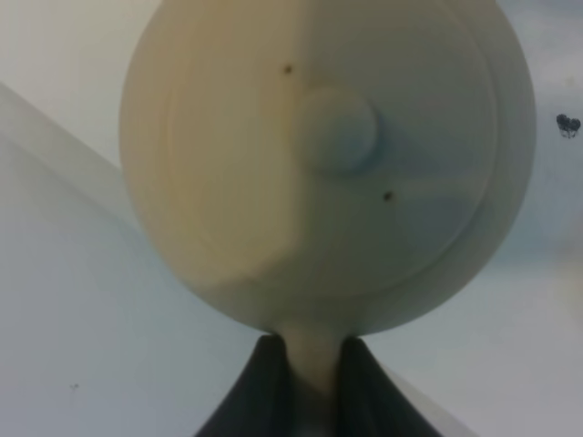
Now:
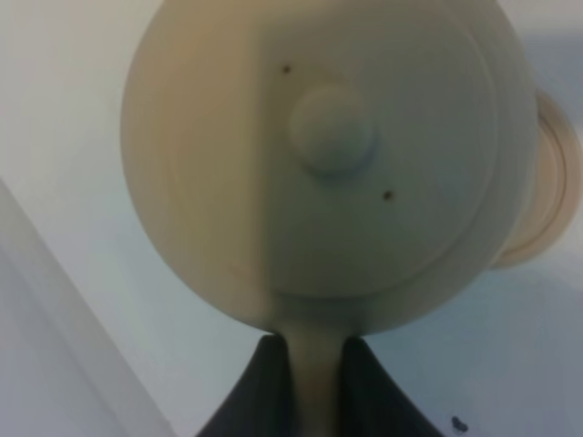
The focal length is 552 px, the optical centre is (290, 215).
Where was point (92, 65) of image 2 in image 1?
out of view
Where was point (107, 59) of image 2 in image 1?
out of view
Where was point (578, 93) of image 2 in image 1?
out of view
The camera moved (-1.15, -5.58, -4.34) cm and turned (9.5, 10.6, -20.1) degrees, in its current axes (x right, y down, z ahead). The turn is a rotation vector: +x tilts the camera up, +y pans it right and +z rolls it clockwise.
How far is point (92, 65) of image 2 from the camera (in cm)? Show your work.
Match in image 1: out of view, so can't triangulate
Depth ≈ 29.2 cm
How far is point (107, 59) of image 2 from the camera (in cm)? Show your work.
Match in image 1: out of view, so can't triangulate
Depth ≈ 28.3 cm
